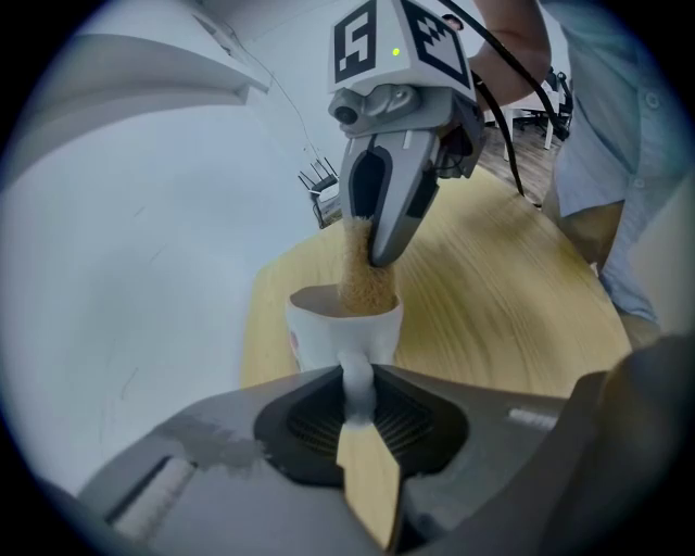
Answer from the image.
### How much further from the camera does the scrubber at pixel [366, 273] appear to be than the cup at pixel [339, 327]? Use mm. No need to be exact. Digits only.
24

### From where this photo was taken, how far away is the point at [261, 343]? Use mm. No need to be exact. Digits only.
295

### Say whether the point at [380, 380] is located less than 39 mm from the camera that shot this.
no

### Roughly how far is the point at [261, 343] from the scrubber at pixel [366, 273] in the actual scene? Use mm. No need to be exact. Digits only.
284

### Tell me which of the point at [324, 167] and the point at [333, 248] is more distant from the lens.
point at [324, 167]

### Quick one: depth of the point at [326, 144]? Use mm. No need to be exact. Digits only.
1609

